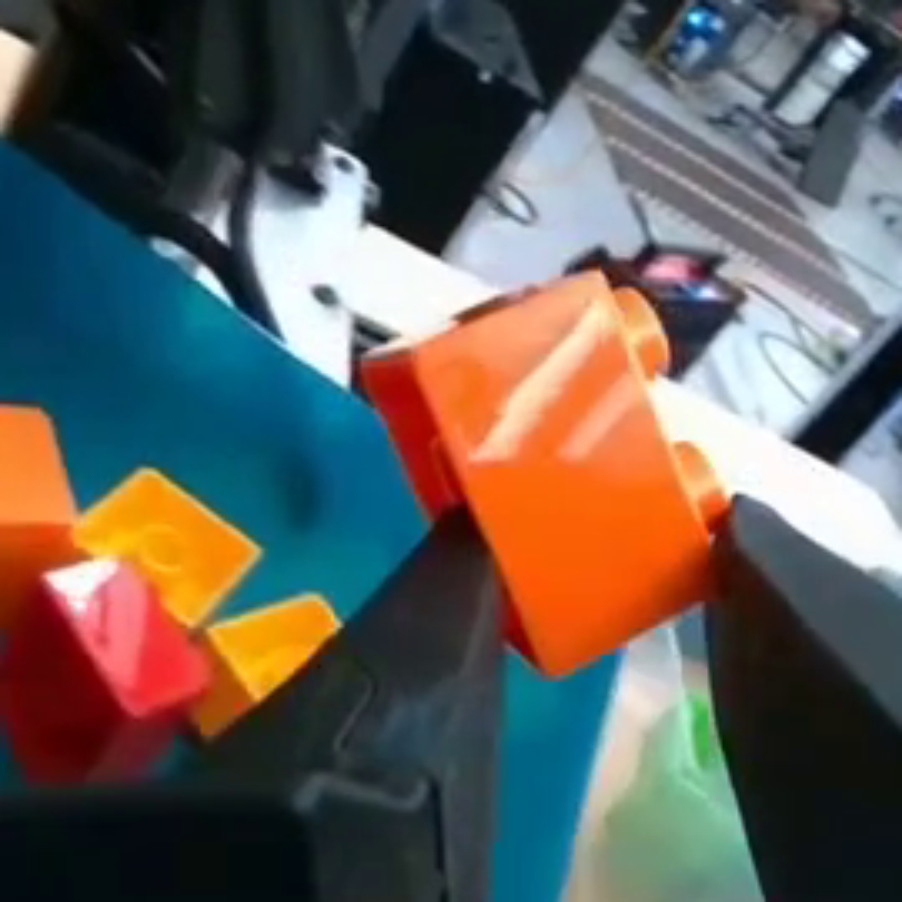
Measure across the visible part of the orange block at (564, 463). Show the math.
Real size: about 3.2 cm
Opposite edges: (485, 305), (647, 631)
Apparent size = sqrt((647 - 485)^2 + (631 - 305)^2) = 364 px
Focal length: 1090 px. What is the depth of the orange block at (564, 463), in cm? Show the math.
Distance from the camera = focal length * real size / apparent size = 1090 * 3.2 / 364 = 9.6 cm
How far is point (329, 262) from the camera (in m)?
0.37
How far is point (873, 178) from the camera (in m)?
4.93
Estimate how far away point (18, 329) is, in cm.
26.9
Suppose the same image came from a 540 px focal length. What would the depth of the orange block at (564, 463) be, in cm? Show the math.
Distance from the camera = focal length * real size / apparent size = 540 * 3.2 / 364 = 4.7 cm
